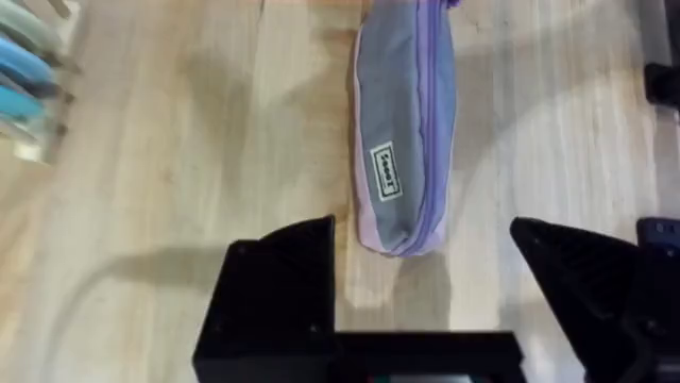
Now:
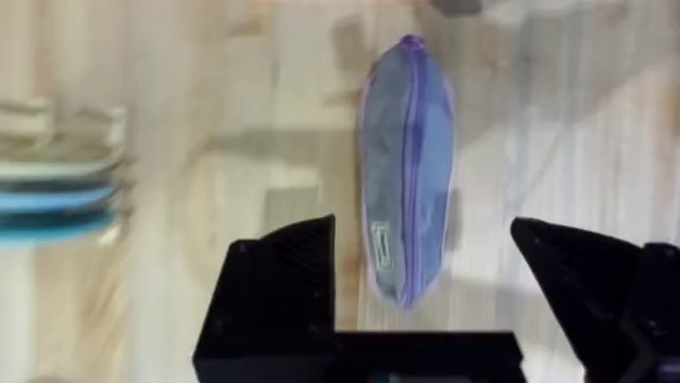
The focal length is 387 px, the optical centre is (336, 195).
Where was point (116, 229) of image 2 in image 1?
[40, 148]
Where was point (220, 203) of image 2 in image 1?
[184, 131]
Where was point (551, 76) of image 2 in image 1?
[528, 41]
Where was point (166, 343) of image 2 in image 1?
[86, 310]
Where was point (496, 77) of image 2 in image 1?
[479, 35]
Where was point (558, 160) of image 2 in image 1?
[543, 117]
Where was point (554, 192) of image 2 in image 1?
[542, 147]
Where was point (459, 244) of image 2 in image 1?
[455, 195]
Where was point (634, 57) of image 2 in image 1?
[595, 35]
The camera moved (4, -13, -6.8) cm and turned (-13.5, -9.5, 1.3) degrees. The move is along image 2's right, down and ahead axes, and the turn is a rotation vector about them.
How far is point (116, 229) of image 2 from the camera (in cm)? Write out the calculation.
Same point in image 1: (40, 148)
Lens distortion: small
With the camera's turn undone = (40, 148) rotated by (13.5, 9.5, -1.3) degrees = (117, 67)
Disparity in y = 67 - 229 = -162 px
Pixels from centre = 67 - 195 = -128 px
Depth = (focal length · move down - pixels from centre · move ahead) / disparity = (387 · (-13) - (-128) · (-6.8)) / (-162) = (-5031 - 870.4) / (-162) = -5901.4 / (-162) = 36.4 cm
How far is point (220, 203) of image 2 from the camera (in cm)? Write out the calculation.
Same point in image 1: (184, 131)
Lens distortion: small
With the camera's turn undone = (184, 131) rotated by (13.5, 9.5, -1.3) degrees = (244, 40)
Disparity in y = 40 - 203 = -163 px
Pixels from centre = 40 - 195 = -155 px
Depth = (focal length · move down - pixels from centre · move ahead) / disparity = (387 · (-13) - (-155) · (-6.8)) / (-163) = (-5031 - 1054) / (-163) = -6085 / (-163) = 37.3 cm
